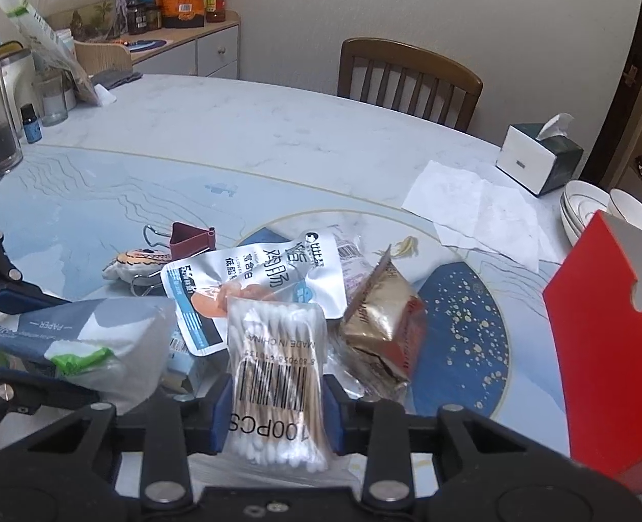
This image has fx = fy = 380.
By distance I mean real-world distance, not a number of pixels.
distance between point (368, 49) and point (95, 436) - 123.4 cm
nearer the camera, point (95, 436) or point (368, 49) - point (95, 436)
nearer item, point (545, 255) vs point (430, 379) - point (430, 379)
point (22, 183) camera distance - 35.7 cm
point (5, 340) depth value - 12.8 cm
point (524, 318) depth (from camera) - 31.2 cm
